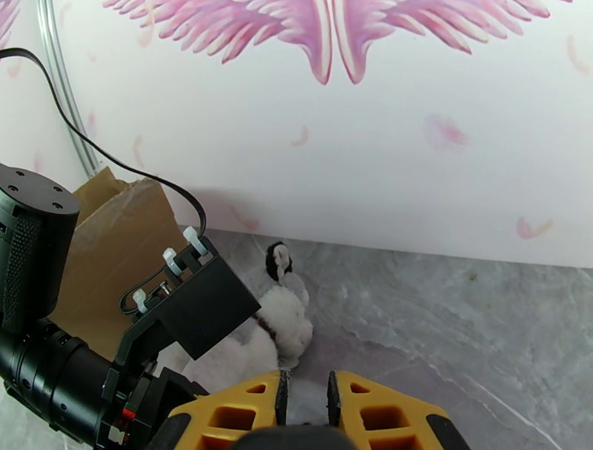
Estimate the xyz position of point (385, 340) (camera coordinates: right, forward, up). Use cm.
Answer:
(10.0, 36.9, -14.3)

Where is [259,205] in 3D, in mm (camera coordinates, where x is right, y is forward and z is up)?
(-79, 527, 37)

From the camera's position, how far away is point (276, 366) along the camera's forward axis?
1.067ft

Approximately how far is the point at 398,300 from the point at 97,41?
2.282 feet

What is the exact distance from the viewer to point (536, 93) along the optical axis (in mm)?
267

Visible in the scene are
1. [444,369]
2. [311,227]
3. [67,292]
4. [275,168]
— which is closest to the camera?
[67,292]

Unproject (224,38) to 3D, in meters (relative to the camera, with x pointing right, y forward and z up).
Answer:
(-0.112, 0.358, 0.259)

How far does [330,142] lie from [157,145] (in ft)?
1.076

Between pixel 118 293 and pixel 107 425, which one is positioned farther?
pixel 118 293

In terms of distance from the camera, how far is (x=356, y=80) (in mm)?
348

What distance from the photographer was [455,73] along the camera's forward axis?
0.299m

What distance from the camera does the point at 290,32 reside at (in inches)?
13.02

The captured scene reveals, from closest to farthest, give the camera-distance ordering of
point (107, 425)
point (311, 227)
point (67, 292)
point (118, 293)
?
1. point (107, 425)
2. point (67, 292)
3. point (118, 293)
4. point (311, 227)

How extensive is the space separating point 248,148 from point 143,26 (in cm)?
28.7

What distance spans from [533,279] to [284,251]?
1.275ft

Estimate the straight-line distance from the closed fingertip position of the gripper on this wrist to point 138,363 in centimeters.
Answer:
10.8

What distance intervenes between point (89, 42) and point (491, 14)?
0.671 meters

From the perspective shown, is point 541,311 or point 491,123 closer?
point 491,123

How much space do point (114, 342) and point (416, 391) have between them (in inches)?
14.06

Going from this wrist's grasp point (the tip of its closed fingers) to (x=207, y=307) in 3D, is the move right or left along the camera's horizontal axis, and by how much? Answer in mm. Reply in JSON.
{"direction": "left", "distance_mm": 45}

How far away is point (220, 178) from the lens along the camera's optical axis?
1.696 feet

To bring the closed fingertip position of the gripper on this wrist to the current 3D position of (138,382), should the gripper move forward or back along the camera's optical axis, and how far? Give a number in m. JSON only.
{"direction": "forward", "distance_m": 0.035}

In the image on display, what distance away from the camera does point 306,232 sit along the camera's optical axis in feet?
1.740

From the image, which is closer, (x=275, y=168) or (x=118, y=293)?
(x=118, y=293)

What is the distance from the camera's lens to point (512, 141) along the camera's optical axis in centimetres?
31.8

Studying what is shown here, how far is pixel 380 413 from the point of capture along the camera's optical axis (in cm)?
6.8

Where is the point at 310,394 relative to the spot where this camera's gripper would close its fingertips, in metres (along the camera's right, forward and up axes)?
(0.004, 0.236, -0.146)
